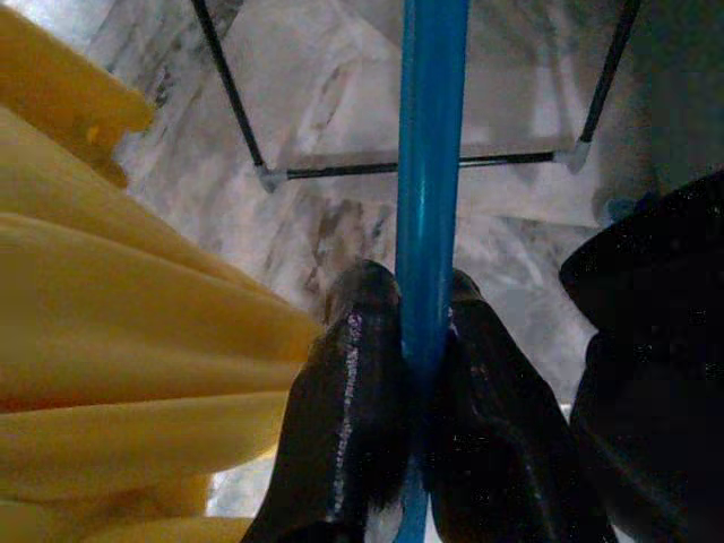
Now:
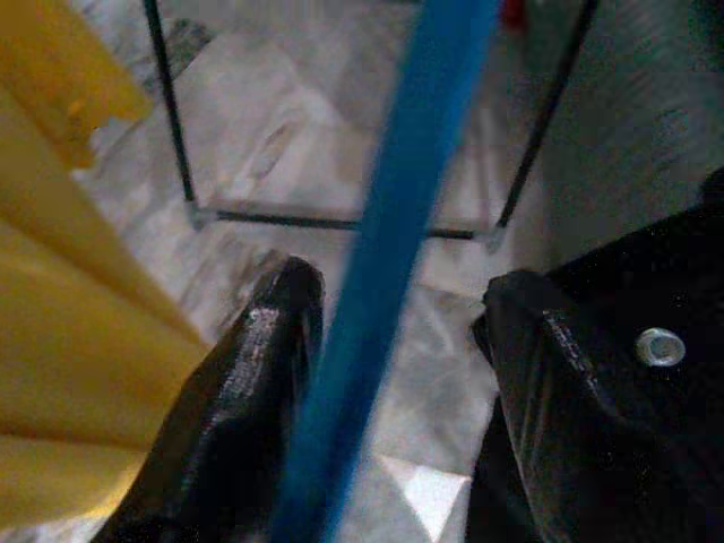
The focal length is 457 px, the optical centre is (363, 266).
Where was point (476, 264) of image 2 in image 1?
[560, 185]
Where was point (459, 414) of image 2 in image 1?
[554, 342]
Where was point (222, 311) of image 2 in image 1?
[305, 266]
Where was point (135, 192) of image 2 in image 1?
[207, 164]
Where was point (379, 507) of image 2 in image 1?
hidden
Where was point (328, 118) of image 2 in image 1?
[381, 50]
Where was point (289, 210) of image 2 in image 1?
[355, 158]
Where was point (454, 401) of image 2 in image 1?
[546, 330]
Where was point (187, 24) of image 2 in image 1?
out of view
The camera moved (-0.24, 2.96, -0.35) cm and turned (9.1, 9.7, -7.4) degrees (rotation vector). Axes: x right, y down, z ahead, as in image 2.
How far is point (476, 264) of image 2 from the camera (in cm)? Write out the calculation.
Match in image 1: (560, 185)
Lens distortion: small
Without the rotation = (560, 185) rotated by (-9.1, -9.7, 7.4) degrees = (476, 280)
Parallax in y = 280 − 264 = 16 px
Pixels from centre = 280 − 266 = 14 px
Depth = (focal length × move down − pixels from centre × move ahead) / parallax = (457 × 2.96 − 14 × (-0.35)) / 16 = (1352.72 − (-4.9)) / 16 = 1357.62 / 16 = 84.9 cm
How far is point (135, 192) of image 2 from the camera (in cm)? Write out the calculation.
Match in image 1: (207, 164)
Lens distortion: small
Without the rotation = (207, 164) rotated by (-9.1, -9.7, 7.4) degrees = (131, 208)
Parallax in y = 208 − 192 = 16 px
Pixels from centre = 208 − 266 = -58 px
Depth = (focal length × move down − pixels from centre × move ahead) / parallax = (457 × 2.96 − (-58) × (-0.35)) / 16 = (1352.72 − 20.3) / 16 = 1332.42 / 16 = 83.3 cm
